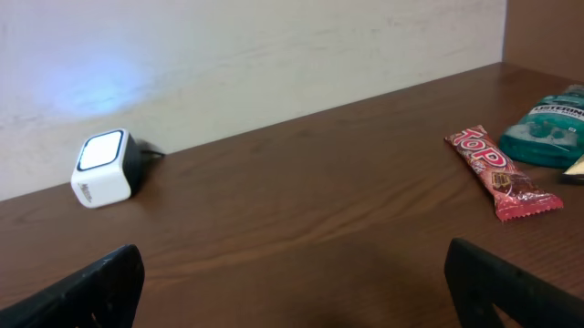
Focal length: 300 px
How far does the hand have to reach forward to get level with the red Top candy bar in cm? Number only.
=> 22.2
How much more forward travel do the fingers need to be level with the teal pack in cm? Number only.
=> 26.1
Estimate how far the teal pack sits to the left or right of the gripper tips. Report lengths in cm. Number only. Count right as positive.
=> 30.7
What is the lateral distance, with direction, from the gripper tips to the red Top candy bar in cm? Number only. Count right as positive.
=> 23.4
